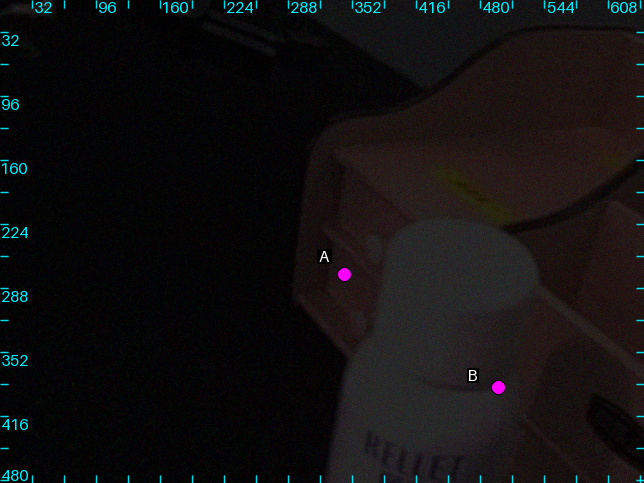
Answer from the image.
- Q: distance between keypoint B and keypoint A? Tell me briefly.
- About 0.216 m.
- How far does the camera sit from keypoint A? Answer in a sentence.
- That's 0.415 m.
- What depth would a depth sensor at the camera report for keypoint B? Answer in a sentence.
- That's 0.201 m.
